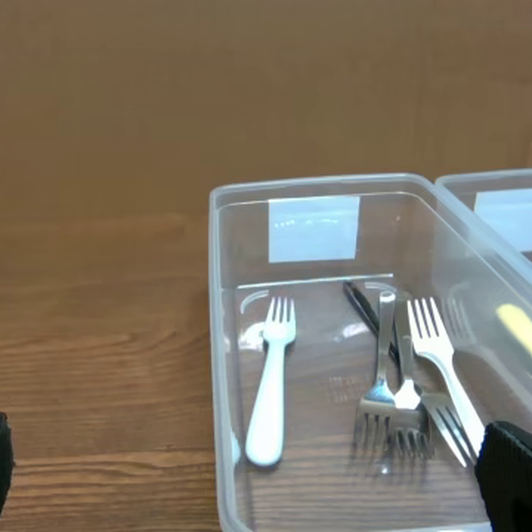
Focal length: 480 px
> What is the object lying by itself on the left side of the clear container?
A white fork
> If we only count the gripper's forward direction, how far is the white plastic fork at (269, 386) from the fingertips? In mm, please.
Roughly 188 millimeters
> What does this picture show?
A clear plastic bin holding white and metal forks sits on a brown wood-grain surface, with part of another clear bin beside it and black gripper fingers at the edges.
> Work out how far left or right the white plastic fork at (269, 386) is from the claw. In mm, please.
15 millimeters to the right
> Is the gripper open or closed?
The gripper is open, with its two black fingers far apart at the left and right edges.
